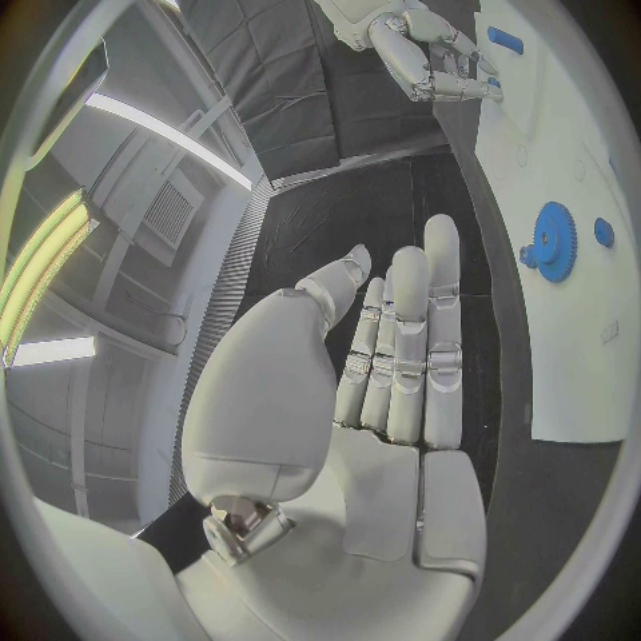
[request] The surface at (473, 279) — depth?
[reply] 23.7 inches
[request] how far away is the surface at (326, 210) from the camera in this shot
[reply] 43.5 inches
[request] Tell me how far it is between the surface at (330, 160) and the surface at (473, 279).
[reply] 45.5 inches
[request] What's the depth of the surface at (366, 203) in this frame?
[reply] 38.6 inches
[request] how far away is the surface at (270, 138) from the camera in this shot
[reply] 41.1 inches
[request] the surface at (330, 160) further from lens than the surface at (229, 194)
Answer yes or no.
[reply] no
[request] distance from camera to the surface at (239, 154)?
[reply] 90.2 inches
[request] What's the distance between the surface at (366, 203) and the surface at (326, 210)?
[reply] 10.5 inches
